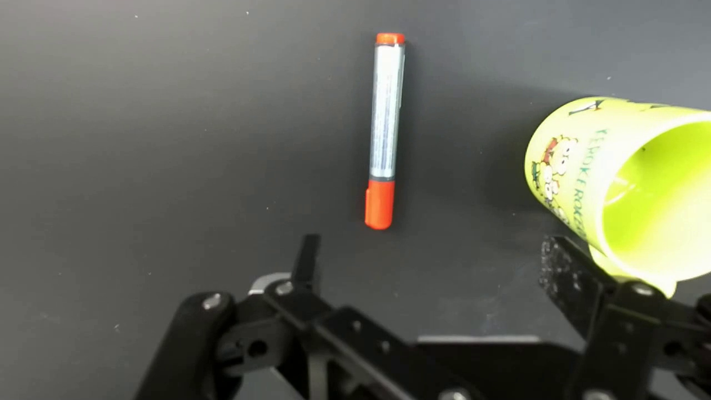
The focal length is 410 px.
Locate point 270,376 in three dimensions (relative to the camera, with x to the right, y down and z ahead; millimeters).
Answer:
(-74, 149, 349)

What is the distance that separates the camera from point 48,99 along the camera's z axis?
27.7 cm

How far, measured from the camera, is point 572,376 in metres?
0.075

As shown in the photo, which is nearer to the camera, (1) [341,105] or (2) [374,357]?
(2) [374,357]

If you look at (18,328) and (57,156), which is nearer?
(57,156)

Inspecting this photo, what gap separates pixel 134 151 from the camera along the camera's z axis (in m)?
0.288

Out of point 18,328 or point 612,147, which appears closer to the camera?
point 612,147

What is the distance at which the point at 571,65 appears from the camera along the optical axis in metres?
0.267

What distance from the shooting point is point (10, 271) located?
0.320 metres

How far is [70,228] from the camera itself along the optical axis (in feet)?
1.010

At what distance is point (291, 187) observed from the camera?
29.6cm

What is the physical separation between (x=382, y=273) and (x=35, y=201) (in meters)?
0.264

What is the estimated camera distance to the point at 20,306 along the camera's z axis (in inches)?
12.99

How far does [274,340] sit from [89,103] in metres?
0.251

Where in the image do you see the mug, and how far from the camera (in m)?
[577,166], 0.219 m

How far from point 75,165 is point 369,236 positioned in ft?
0.714

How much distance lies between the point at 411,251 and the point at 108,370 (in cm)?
27.9

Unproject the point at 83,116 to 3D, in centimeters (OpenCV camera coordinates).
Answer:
(-18.9, -5.9, 28.1)
